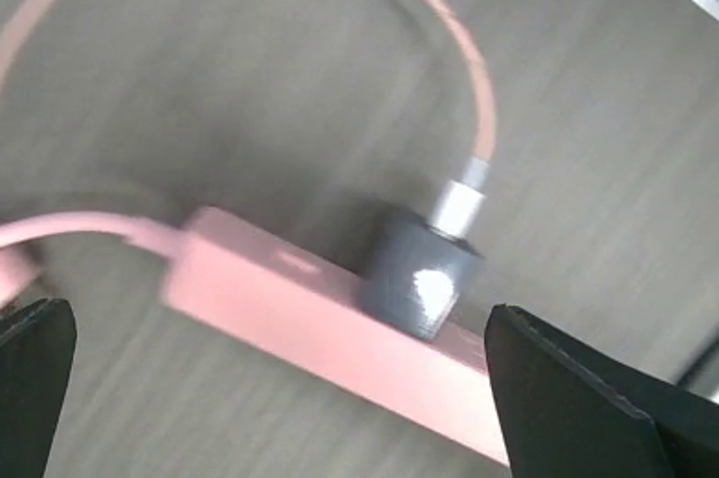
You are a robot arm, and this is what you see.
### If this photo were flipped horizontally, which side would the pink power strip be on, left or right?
right

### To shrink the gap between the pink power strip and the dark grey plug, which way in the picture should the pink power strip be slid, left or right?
right

